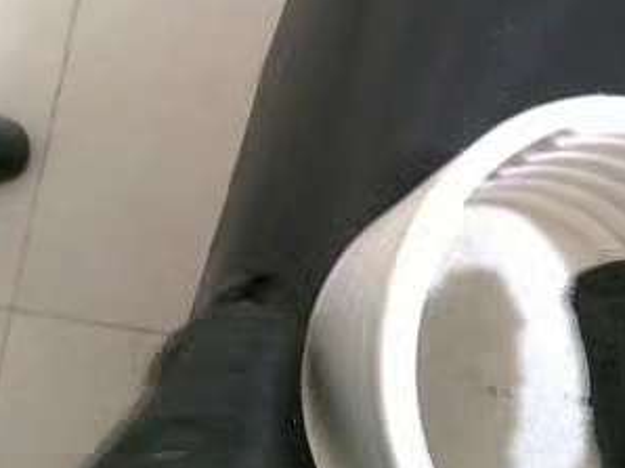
Input: Next, the distance between the spot at 456,204 and the spot at 7,192. Measure in cm. Answer in JSON.
Output: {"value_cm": 68.7}
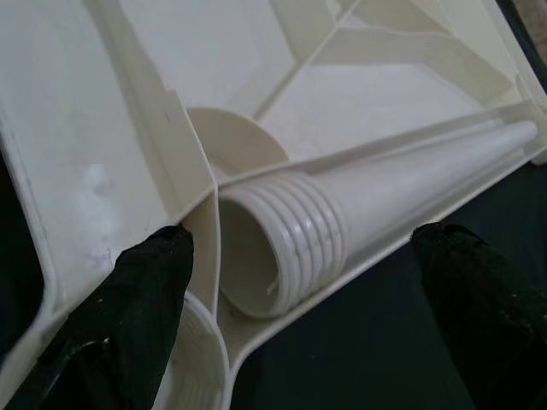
Input: Next, the distance between the spot at 428,284 and the spot at 427,234. Measure in cm. Answer in JSON.
Output: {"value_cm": 1.3}
